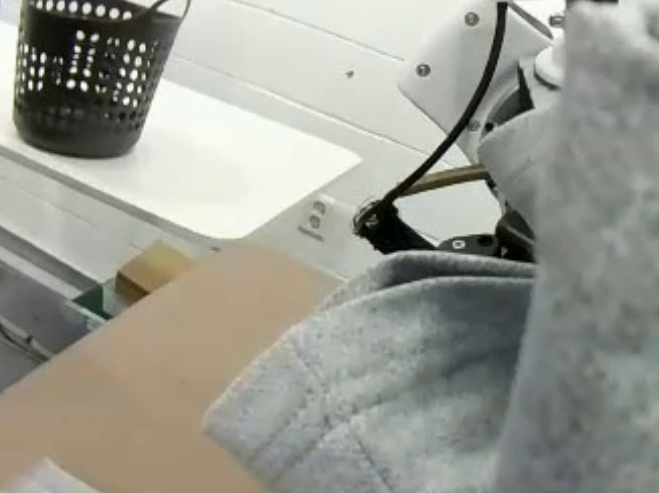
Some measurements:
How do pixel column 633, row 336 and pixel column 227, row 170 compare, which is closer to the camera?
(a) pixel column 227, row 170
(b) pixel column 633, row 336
(b)
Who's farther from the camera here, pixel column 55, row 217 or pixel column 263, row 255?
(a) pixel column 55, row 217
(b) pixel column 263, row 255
(a)
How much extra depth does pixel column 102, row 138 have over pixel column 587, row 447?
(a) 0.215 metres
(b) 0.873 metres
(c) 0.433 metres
(b)
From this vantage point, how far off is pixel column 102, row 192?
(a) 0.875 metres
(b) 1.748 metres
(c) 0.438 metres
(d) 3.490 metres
(a)
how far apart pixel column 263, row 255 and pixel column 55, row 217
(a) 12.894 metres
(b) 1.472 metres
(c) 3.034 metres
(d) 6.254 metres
(b)
